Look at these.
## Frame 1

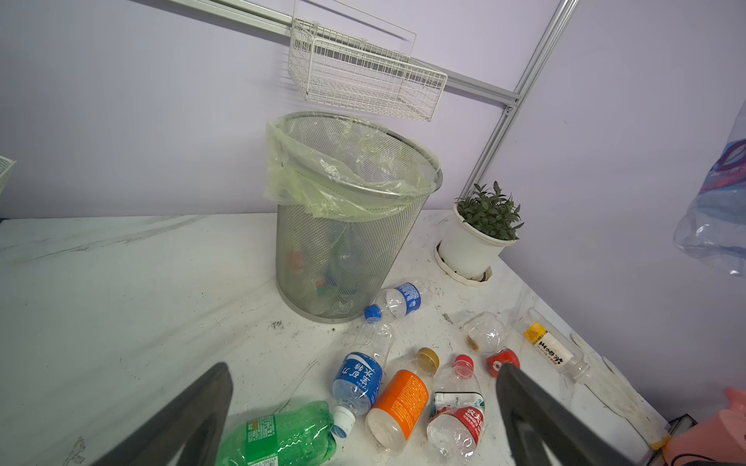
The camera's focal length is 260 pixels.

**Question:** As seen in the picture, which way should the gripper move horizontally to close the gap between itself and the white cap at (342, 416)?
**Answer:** left

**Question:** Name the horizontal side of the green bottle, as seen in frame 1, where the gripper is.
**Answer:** right

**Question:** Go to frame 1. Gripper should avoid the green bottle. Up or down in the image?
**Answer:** up

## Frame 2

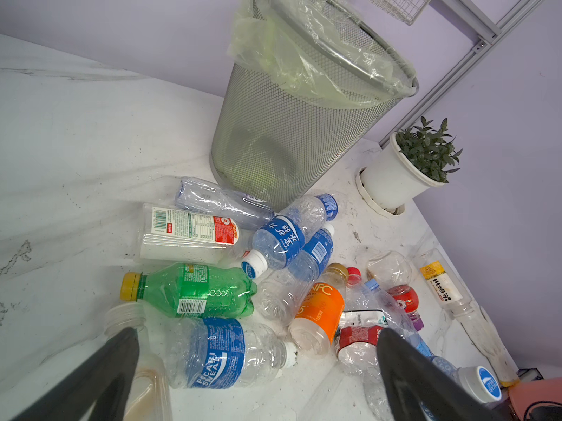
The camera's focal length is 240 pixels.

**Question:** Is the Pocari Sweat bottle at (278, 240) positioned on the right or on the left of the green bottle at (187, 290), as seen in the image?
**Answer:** right

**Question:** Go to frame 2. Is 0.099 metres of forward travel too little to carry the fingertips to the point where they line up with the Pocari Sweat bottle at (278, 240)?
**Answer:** yes

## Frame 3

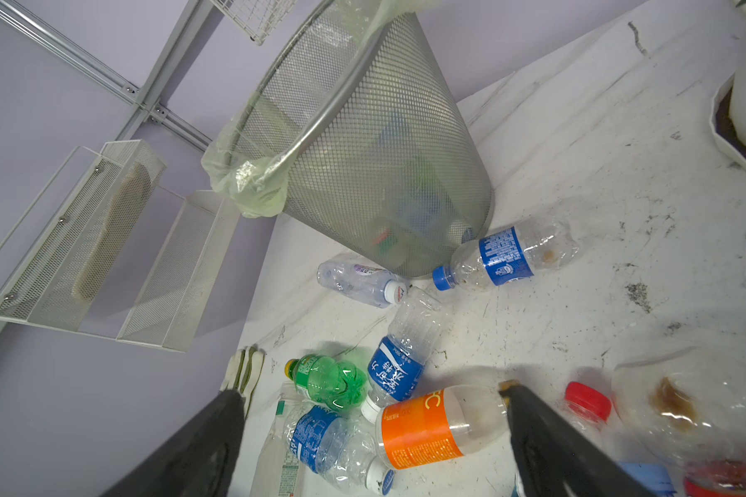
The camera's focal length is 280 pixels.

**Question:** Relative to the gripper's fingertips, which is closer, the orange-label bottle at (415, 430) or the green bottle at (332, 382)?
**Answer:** the orange-label bottle

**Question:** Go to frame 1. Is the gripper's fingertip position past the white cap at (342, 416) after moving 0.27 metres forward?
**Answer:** yes

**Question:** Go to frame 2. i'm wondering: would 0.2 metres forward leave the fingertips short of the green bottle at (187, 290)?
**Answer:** no

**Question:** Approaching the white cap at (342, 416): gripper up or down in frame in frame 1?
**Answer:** down

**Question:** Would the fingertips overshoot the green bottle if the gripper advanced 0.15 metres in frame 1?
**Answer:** yes

